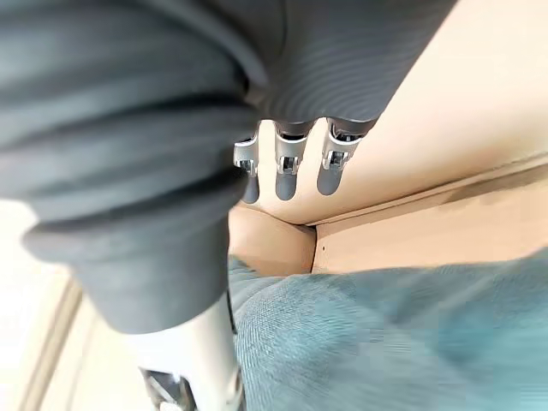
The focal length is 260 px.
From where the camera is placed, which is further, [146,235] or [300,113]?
[300,113]

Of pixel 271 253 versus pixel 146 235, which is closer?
pixel 146 235

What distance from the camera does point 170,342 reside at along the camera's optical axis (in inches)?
2.72

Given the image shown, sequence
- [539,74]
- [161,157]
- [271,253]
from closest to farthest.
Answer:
[161,157] → [539,74] → [271,253]

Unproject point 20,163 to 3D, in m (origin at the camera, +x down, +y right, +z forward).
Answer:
(-0.009, -0.042, 0.044)

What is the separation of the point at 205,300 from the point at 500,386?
9.9cm

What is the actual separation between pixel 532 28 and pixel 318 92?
14.2cm

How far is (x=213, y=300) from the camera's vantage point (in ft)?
0.235

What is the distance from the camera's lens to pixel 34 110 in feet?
0.133

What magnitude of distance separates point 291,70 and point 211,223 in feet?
0.141

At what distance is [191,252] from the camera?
0.201 feet

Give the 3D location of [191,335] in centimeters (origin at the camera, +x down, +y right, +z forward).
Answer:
(3.2, -2.1, 7.1)

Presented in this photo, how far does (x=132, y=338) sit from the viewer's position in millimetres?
67

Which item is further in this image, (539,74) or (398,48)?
(539,74)

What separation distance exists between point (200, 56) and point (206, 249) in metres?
0.041

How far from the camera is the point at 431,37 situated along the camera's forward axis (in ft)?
0.208

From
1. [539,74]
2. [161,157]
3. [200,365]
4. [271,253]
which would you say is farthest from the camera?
[271,253]

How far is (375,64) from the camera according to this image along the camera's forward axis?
6.7 centimetres

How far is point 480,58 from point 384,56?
0.450 ft

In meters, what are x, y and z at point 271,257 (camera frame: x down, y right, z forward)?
(0.075, 0.008, 0.484)

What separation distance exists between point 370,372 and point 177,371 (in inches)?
3.16

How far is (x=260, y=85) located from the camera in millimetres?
60

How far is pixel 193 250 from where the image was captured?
0.201 ft
